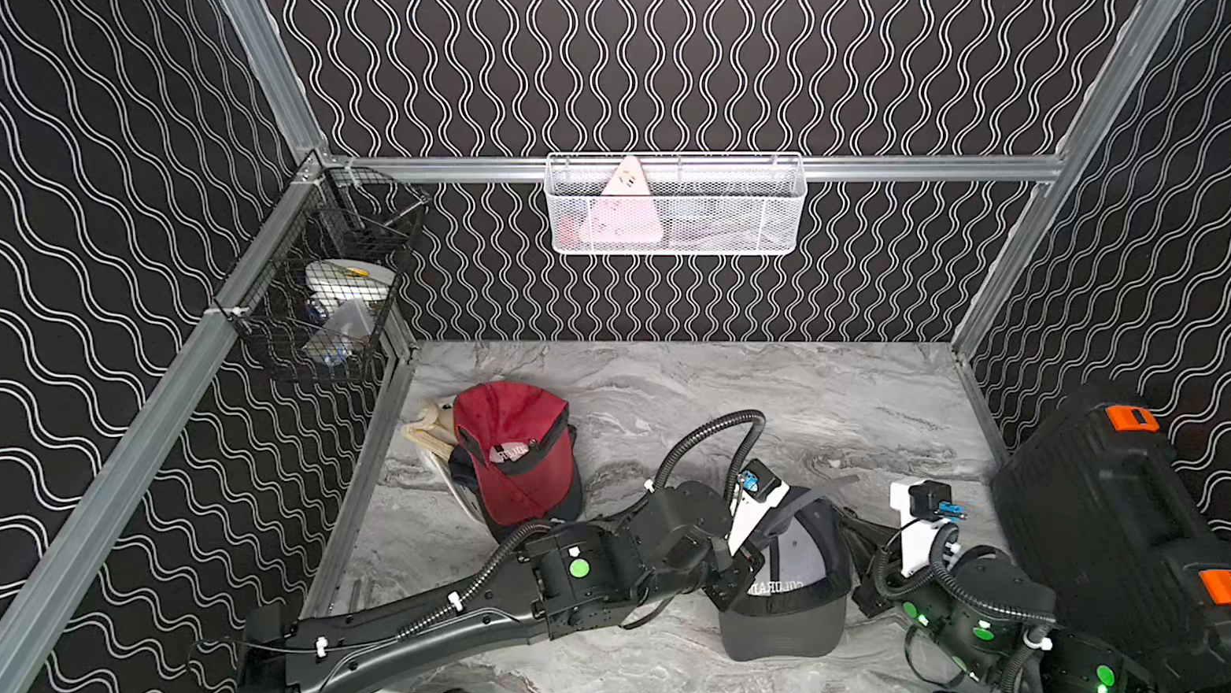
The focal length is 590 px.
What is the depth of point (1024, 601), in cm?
46.2
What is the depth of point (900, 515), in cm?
56.6
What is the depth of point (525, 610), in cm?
44.7
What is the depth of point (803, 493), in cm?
65.2
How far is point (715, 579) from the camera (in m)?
0.570
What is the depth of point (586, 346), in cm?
123.0
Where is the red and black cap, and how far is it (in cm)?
(516, 444), 95.3 cm
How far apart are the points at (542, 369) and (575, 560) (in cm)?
75.9
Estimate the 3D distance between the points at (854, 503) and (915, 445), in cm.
18.6
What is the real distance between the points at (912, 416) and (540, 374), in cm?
72.9
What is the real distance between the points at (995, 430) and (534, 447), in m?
0.895
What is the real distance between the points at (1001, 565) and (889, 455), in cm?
59.3
